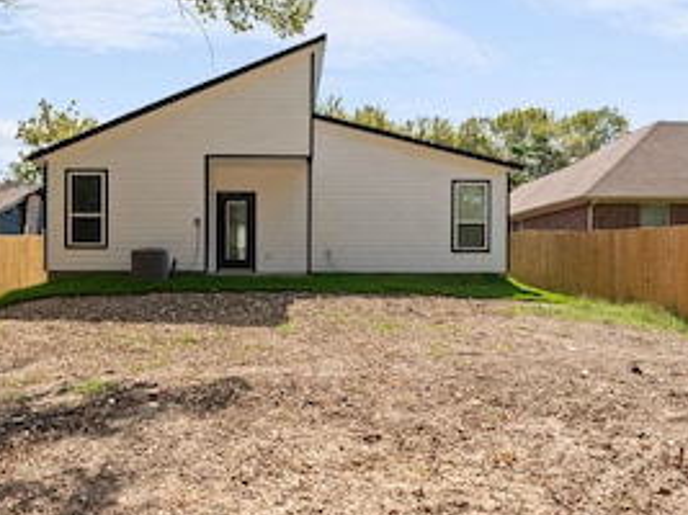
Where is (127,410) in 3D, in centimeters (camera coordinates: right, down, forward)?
(-158, 112, 592)

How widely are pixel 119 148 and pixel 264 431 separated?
47.5 feet

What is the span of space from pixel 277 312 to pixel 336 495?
27.9 feet

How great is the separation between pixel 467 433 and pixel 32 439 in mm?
2801

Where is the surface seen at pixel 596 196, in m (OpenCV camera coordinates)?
(6.55, -1.54, 22.04)

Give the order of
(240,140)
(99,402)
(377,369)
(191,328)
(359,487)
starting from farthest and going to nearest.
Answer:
(240,140) > (191,328) > (377,369) > (99,402) > (359,487)

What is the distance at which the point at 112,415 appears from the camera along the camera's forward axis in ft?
18.9

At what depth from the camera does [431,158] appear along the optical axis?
19.8 meters

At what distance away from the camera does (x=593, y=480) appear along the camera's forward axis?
4485 millimetres

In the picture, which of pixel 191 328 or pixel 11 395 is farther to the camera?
pixel 191 328

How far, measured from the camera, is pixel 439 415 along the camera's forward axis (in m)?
5.77

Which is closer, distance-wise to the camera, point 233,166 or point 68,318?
point 68,318

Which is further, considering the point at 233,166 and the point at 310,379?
the point at 233,166

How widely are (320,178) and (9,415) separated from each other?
1422cm

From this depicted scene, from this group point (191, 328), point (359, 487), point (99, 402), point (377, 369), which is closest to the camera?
point (359, 487)

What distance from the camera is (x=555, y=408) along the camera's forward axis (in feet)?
19.6

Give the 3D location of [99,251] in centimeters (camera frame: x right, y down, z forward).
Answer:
(-555, -13, 1850)

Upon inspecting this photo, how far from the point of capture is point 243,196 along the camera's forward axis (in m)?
19.8

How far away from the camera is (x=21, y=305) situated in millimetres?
14727

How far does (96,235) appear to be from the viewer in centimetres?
1854

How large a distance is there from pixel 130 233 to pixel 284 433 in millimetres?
14127

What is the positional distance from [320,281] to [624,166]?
1090 cm

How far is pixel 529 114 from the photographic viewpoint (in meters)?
53.4
